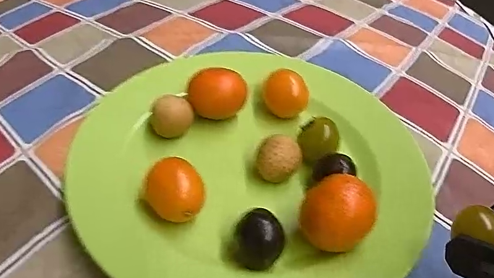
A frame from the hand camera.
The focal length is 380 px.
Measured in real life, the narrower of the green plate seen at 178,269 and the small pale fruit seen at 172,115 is the small pale fruit.
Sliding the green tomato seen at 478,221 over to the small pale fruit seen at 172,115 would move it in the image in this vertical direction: up.
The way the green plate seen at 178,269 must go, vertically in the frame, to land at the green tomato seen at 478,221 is up.
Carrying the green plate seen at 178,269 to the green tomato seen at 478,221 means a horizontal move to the right in the frame.
